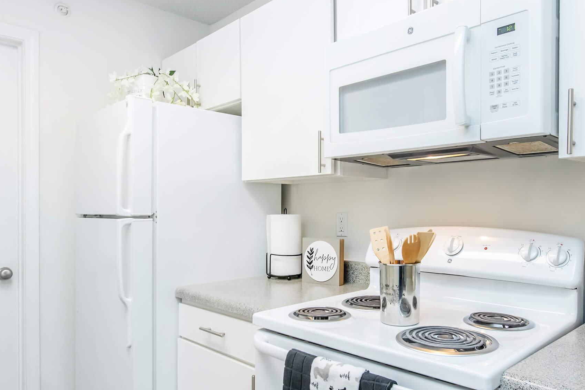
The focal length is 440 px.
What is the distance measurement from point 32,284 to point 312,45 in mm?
1797

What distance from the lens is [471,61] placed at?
46.6 inches

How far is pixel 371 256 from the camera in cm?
168

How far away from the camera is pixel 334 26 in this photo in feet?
5.57

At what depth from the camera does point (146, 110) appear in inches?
75.1

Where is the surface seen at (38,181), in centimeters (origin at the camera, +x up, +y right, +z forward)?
(6, -127, 235)

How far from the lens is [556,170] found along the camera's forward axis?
139 centimetres

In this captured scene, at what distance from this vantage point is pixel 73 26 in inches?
98.6

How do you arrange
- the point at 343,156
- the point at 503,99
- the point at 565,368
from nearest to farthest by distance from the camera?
the point at 565,368
the point at 503,99
the point at 343,156

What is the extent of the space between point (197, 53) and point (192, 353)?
5.04 feet

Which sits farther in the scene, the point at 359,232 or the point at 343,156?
the point at 359,232

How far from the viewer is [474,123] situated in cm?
118

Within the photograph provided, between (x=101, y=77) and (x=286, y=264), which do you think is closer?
(x=286, y=264)

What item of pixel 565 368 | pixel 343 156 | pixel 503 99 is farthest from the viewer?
pixel 343 156

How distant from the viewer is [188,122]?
2.03 metres

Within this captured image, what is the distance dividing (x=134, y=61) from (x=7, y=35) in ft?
2.01

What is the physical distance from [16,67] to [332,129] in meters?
1.77

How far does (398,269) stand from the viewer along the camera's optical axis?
122 cm

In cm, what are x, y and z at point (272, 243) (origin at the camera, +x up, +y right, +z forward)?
(-24, -9, 215)

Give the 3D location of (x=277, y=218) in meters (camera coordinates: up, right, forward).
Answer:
(-0.12, -0.07, 2.14)

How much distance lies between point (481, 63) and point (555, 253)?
605 millimetres

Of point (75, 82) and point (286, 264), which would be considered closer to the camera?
point (286, 264)

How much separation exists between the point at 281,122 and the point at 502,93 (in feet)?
3.22
